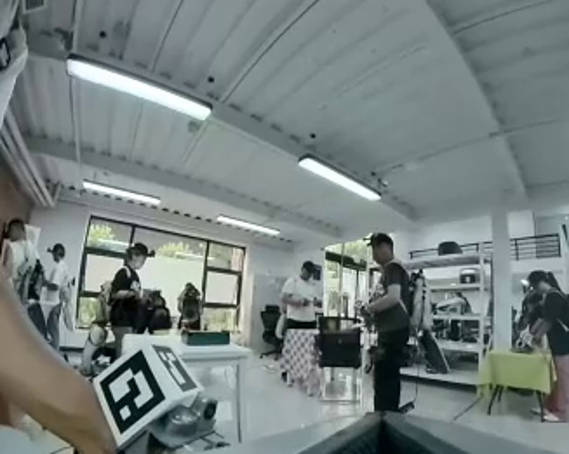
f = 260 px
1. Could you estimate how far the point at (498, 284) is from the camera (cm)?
around 274.0 centimetres
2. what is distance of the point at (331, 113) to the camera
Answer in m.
around 2.595 metres
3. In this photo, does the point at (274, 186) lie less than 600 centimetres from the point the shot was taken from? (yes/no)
yes
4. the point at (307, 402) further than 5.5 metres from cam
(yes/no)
no
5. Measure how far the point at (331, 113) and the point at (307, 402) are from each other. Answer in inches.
around 122.5 inches
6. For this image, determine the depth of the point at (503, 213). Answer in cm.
around 290.9 centimetres
